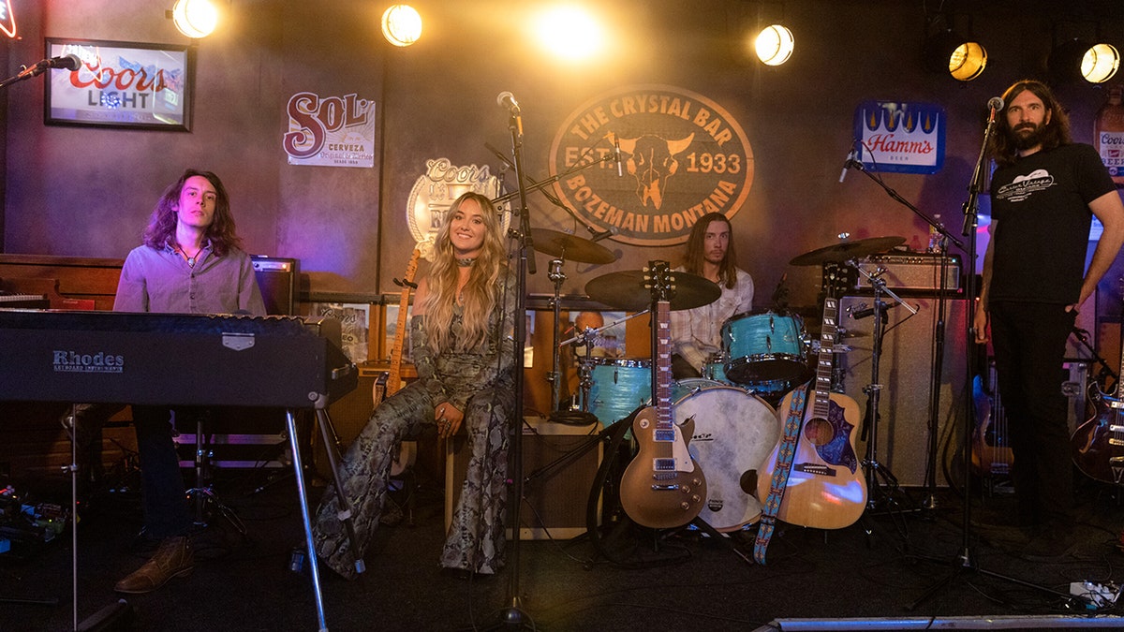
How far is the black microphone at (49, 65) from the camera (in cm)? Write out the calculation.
Edge pixels: (16, 75), (82, 65)
True size across the line of sight ~ 25.8 cm
Size in pixels = sqrt((82 - 16)**2 + (75 - 65)**2) = 67 px
Focal length ~ 750 px
Depth = focal length * true size / size in pixels = 750 * 25.8 / 67 = 288.8 cm
